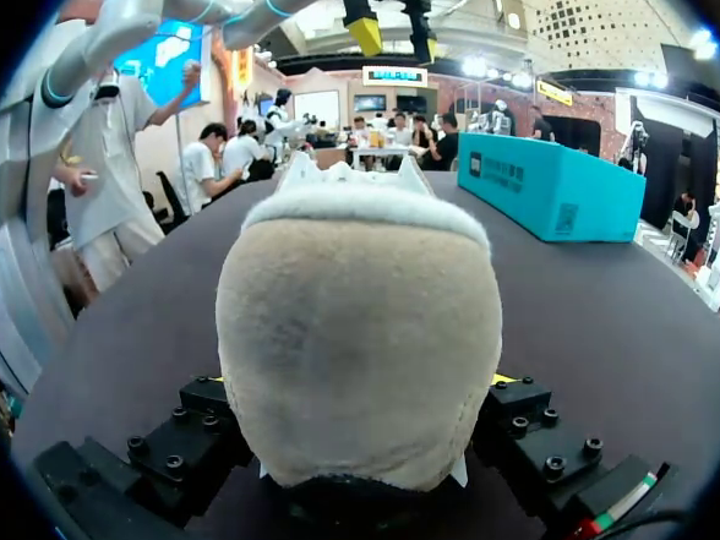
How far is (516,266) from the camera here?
24.7cm

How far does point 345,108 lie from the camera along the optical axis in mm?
5455

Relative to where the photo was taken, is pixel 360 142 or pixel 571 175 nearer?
pixel 571 175

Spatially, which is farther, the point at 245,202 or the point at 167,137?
the point at 167,137

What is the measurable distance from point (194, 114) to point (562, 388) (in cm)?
391.2

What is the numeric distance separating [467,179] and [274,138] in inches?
113.08

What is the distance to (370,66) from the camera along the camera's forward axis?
5030mm

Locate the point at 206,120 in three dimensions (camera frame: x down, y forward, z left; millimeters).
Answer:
(-2091, 2699, 2167)

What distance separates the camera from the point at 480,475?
8.4 centimetres

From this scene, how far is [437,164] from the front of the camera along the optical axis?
2714 mm

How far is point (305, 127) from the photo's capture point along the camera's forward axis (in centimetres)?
249.5

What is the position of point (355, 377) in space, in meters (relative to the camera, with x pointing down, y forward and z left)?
(0.022, 0.049, 0.001)

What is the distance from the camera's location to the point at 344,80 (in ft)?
17.002

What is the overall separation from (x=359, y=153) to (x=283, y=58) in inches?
208.55

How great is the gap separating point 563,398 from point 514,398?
97 mm

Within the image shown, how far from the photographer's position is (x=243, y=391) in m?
0.052

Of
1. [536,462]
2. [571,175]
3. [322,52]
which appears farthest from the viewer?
[322,52]

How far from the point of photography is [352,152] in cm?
239.8

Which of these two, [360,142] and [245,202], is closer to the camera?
[245,202]

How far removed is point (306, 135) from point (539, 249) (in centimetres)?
284.4

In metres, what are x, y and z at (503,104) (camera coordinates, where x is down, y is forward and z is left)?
(-2.939, 3.347, -2.519)

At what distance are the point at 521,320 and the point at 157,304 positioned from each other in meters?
0.351

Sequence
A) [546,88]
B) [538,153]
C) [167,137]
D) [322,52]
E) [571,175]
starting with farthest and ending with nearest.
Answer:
[322,52], [546,88], [167,137], [538,153], [571,175]
